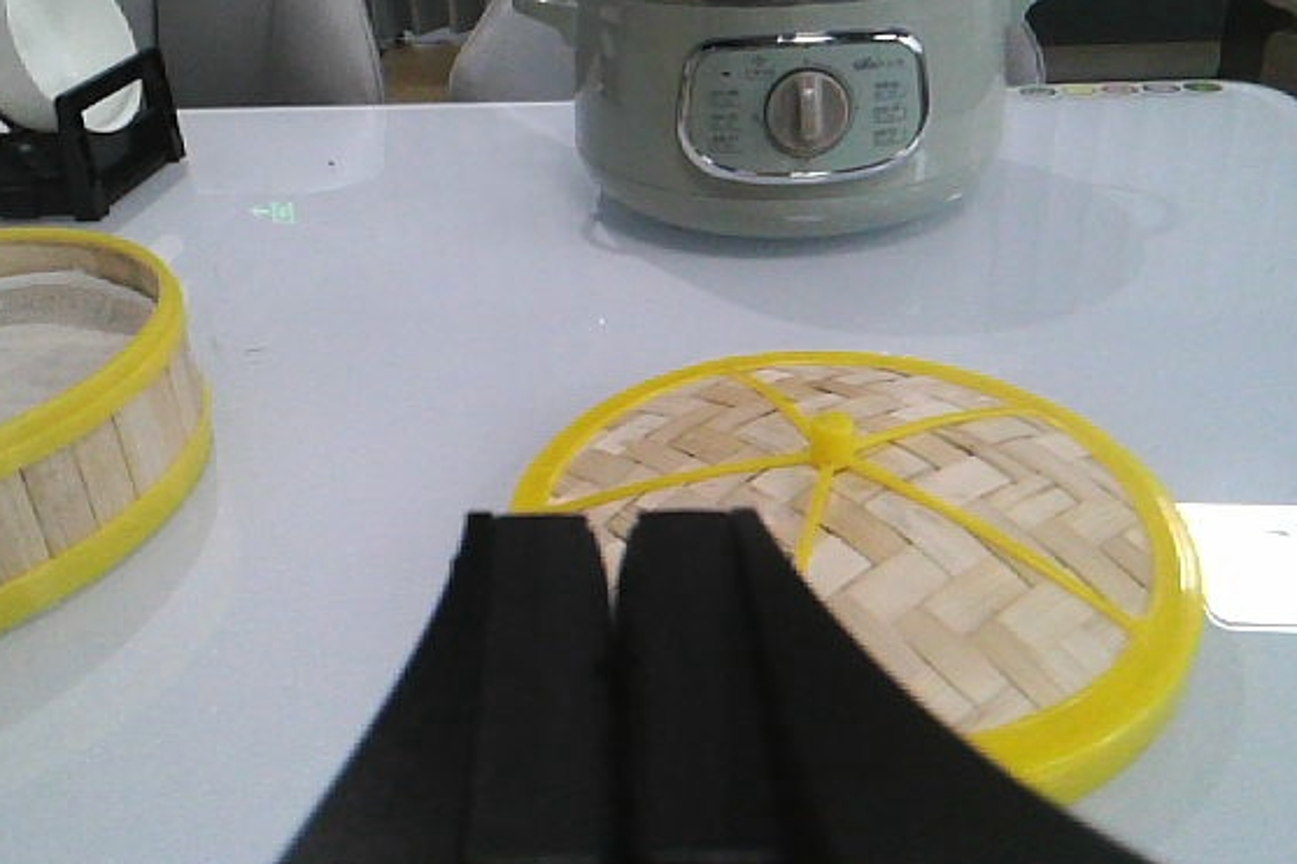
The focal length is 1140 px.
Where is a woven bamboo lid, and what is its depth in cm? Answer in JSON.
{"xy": [983, 536], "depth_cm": 34.5}
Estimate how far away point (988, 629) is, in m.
0.319
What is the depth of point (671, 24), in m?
0.564
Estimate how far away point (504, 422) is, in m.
0.481
